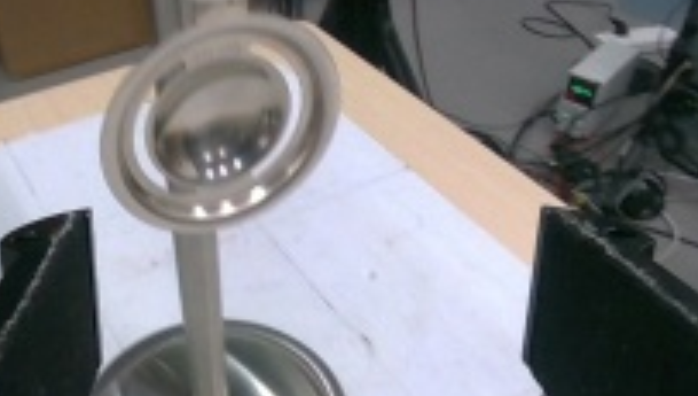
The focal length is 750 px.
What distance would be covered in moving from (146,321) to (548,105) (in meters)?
1.711

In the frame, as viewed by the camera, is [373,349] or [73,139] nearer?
[373,349]

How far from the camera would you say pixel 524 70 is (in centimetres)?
215.5

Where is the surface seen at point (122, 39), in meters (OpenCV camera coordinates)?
(-0.642, -0.447, 2.063)

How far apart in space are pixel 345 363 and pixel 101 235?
0.644 ft

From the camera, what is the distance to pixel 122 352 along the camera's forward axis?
0.423 metres

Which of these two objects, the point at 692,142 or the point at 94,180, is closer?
the point at 94,180

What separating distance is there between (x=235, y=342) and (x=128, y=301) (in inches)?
3.15

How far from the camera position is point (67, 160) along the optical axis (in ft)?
1.874

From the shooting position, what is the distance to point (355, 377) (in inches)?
16.81

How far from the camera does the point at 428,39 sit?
7.455 feet

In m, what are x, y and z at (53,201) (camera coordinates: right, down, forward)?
(-0.220, 0.002, 0.532)

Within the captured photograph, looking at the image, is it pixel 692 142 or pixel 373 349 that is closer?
pixel 373 349

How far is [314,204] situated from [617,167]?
133.5 cm

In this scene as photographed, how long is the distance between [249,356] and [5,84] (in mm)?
1776

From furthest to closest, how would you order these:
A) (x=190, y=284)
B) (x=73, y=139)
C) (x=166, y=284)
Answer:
(x=73, y=139)
(x=166, y=284)
(x=190, y=284)

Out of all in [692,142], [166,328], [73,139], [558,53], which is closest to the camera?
[166,328]

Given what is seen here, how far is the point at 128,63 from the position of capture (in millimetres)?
2034

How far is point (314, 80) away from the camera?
0.204 metres

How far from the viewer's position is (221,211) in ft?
0.692

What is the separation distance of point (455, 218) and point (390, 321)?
11.2 centimetres

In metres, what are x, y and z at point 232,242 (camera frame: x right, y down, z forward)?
(-0.081, 0.031, 0.509)

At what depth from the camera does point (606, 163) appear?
5.718ft
